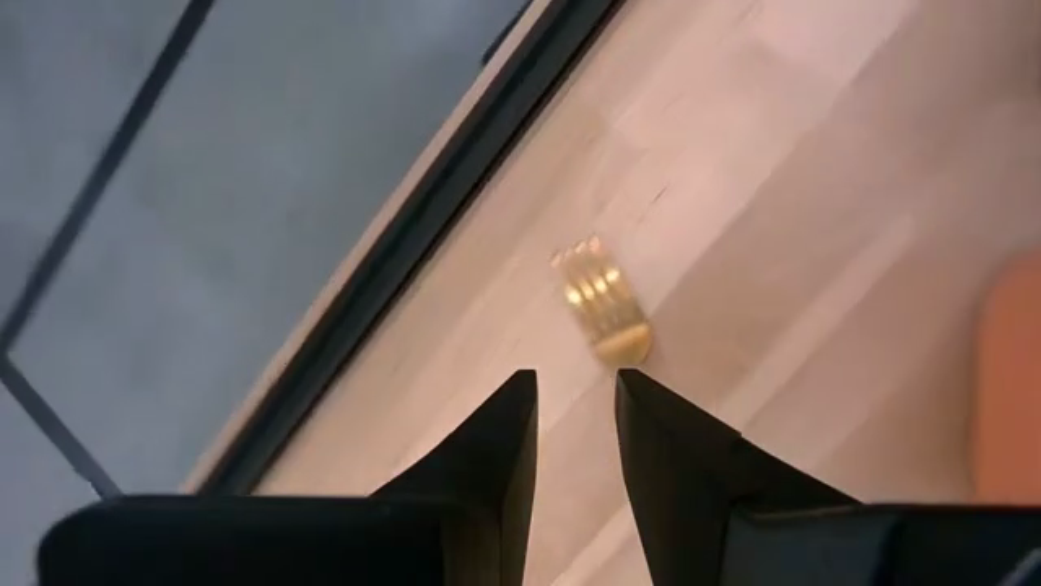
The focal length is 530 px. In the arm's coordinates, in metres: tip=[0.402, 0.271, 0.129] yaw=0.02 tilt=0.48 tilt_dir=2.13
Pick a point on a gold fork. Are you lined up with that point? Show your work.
Gold fork: at (604, 305)
Spot straight below the gripper: (625, 358)
Gap right in the picture ≈ -0.009 m
Gap up in the picture ≈ 0.023 m
Picture right, in the arm's axes = (cos(yaw), sin(yaw)) = (cos(0.02), sin(0.02)) = (1.000, 0.020)
Picture up, in the arm's axes = (-sin(yaw), cos(yaw)) = (-0.020, 1.000)
Move = gap right × picture right + gap up × picture up = -0.009 × (1.000, 0.020) + 0.023 × (-0.020, 1.000) = (-0.009, 0.023) m
Target = tip + move = (0.402, 0.271) + (-0.009, 0.023) = (0.393, 0.294) m
Distance to move = √((-0.009)² + 0.023²) = 0.025 m
Lined up (within 0.02 m)? 0.025 ≥ 0.02, so no
